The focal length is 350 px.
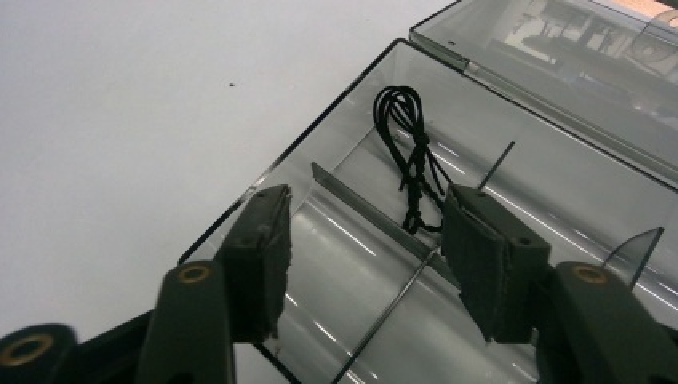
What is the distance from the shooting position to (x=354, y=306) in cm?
14.6

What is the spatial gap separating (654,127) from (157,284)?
25.4 centimetres

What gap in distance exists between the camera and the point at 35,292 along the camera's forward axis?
160mm

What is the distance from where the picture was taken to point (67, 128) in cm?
19.5

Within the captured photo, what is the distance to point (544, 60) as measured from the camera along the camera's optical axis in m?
0.195

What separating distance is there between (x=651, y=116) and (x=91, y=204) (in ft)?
0.950

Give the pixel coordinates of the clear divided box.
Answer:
(562, 183)

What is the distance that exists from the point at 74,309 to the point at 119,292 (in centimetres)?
2.1

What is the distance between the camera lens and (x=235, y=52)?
0.686 ft

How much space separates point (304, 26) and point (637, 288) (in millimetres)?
215

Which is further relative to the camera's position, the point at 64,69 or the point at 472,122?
the point at 64,69

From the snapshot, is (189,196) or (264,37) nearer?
(189,196)

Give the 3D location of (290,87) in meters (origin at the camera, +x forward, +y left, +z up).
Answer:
(0.197, 0.027, 0.060)

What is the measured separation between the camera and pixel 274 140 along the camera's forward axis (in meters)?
0.184

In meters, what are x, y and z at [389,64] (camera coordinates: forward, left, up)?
(0.152, -0.023, 0.056)

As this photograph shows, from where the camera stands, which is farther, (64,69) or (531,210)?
(64,69)

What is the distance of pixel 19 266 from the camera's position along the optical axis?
0.165m

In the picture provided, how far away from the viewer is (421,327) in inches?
5.54
